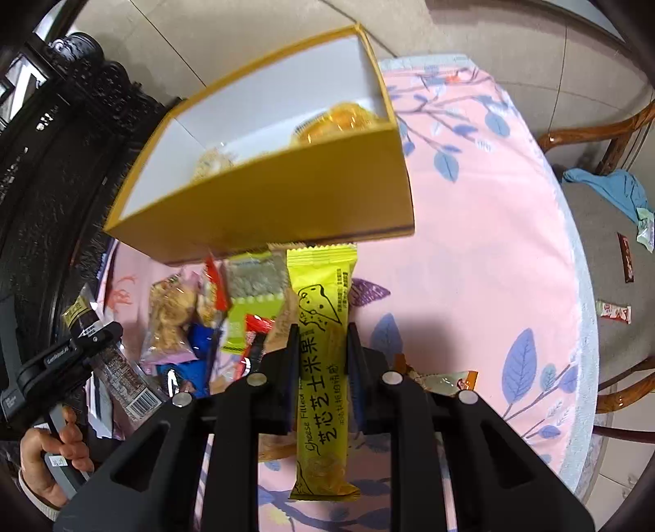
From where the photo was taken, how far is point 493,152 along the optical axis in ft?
0.669

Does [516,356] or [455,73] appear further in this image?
[455,73]

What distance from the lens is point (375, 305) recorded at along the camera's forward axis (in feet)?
0.657

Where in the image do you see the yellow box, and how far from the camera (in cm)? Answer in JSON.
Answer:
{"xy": [287, 205], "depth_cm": 17.3}

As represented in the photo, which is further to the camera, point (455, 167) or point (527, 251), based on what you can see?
point (455, 167)

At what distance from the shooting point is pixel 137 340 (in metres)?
0.296

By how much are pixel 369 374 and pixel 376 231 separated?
147mm

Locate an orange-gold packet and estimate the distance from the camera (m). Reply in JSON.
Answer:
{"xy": [340, 121], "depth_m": 0.234}

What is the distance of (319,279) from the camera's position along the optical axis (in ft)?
0.377

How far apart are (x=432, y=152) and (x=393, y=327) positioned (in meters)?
0.186

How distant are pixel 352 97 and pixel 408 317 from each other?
0.978 feet

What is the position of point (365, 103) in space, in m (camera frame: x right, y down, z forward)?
(0.056, -0.226, 0.291)

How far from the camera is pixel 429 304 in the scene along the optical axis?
18.5 centimetres

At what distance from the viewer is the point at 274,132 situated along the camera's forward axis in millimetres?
339

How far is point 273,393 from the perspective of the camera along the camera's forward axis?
7.2 centimetres

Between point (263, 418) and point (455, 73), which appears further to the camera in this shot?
point (455, 73)

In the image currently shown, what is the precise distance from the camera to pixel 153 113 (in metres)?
0.362

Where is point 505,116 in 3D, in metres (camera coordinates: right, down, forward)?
(0.226, -0.190, 0.211)

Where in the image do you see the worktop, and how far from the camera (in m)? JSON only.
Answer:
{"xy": [471, 246], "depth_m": 0.186}

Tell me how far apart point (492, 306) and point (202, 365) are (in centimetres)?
26.5

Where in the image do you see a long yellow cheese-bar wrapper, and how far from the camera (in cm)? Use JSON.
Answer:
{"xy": [324, 368], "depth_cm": 10.3}
